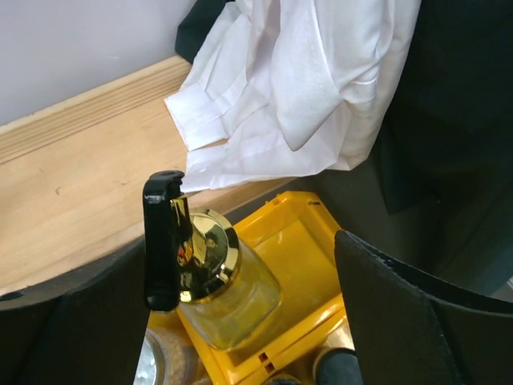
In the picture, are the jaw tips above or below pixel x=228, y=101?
below
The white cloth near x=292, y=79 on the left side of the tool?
no
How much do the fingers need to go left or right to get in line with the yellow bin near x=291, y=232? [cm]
right by 4.7
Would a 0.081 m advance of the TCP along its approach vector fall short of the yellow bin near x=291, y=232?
yes
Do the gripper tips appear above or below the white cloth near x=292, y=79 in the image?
below
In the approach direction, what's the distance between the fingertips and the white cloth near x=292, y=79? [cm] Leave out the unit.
8.2
